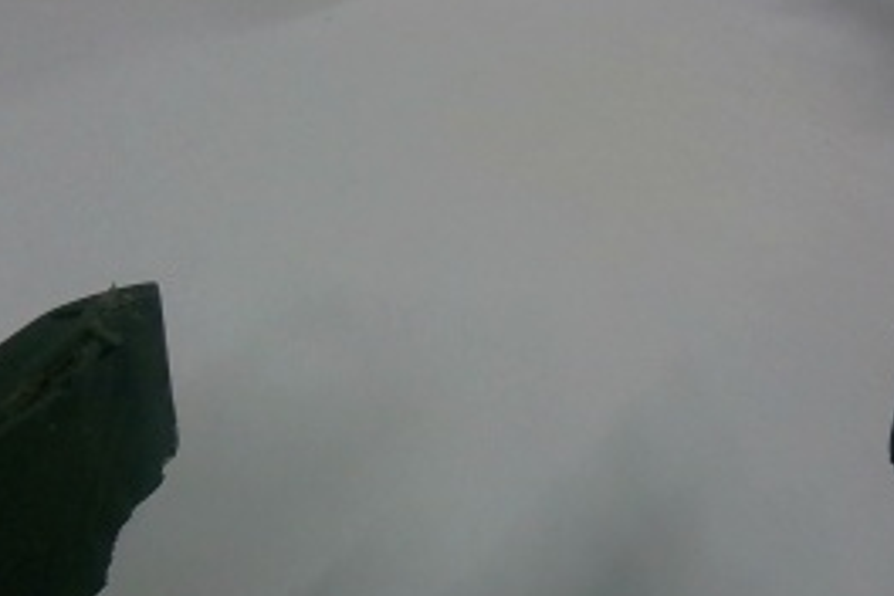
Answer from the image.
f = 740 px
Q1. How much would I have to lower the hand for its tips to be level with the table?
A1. Approximately 45 mm

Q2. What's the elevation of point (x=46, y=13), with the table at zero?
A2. Approximately 0 mm

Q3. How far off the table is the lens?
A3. Approximately 130 mm

